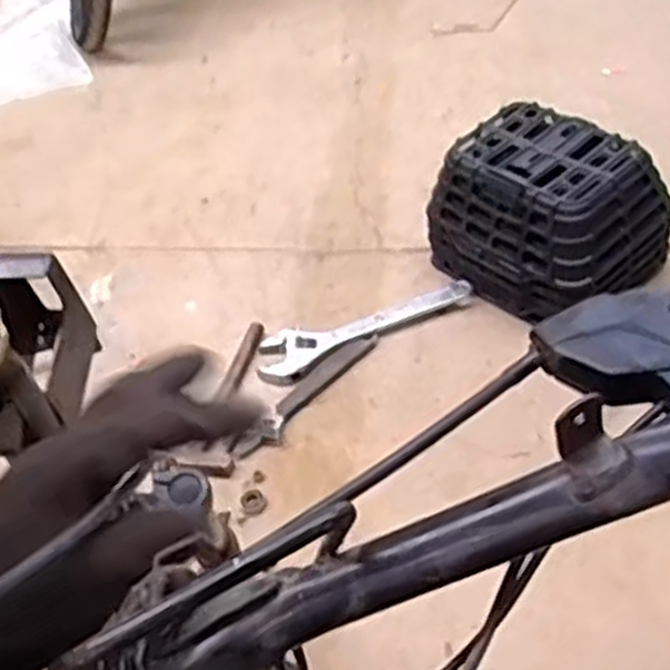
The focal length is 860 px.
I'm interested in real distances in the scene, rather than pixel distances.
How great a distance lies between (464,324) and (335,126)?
26.16 inches

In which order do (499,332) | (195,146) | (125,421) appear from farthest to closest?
(195,146)
(499,332)
(125,421)

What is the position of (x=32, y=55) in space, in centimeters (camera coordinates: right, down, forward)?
(-77.0, -71.4, 219.0)

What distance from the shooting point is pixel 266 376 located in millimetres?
1273

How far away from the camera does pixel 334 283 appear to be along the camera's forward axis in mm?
1427

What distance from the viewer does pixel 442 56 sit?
1.945 m

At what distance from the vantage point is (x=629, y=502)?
0.832 ft

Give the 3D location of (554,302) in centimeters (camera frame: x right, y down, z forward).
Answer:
(31.9, -4.8, 124.7)

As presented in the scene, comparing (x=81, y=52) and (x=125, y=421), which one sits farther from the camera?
(x=81, y=52)

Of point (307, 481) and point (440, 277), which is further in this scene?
point (440, 277)

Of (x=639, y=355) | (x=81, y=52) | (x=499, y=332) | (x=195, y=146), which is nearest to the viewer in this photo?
(x=639, y=355)

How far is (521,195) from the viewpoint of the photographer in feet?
3.989

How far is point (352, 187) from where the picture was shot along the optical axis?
1.659 meters

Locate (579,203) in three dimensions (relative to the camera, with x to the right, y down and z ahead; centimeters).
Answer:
(33.7, -18.1, 117.7)

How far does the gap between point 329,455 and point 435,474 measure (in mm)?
146

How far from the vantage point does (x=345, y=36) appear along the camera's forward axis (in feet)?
7.121

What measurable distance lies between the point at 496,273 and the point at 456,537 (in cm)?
106.5

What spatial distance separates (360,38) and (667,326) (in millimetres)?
2020

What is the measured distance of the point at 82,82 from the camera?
2.101 m

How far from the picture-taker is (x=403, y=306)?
135.6 centimetres

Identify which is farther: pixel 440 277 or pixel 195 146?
pixel 195 146

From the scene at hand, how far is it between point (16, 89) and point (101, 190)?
55.2 cm

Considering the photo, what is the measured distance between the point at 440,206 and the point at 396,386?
295 millimetres
